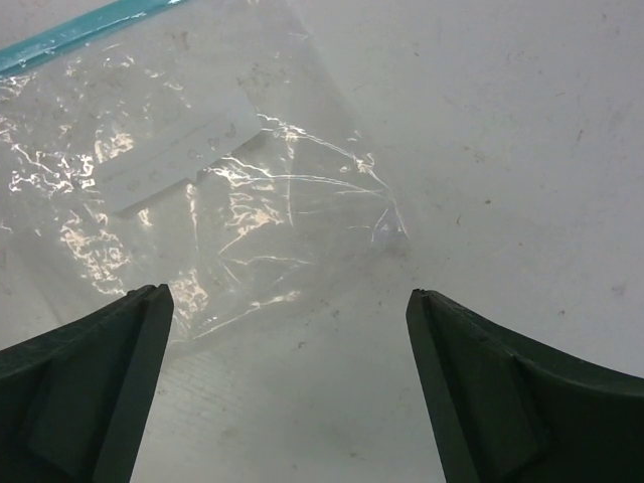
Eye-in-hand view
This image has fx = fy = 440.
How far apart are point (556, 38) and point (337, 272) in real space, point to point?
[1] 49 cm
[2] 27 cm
[2]
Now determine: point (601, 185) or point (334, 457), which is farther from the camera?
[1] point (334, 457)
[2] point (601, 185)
[2]
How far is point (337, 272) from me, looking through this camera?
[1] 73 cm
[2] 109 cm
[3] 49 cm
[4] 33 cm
[4]
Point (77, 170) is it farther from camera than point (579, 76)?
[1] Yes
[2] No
[2]
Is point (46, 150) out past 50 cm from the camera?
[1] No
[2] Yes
[1]
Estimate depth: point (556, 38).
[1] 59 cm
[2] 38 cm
[2]
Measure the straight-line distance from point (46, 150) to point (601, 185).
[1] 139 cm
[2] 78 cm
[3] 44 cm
[3]
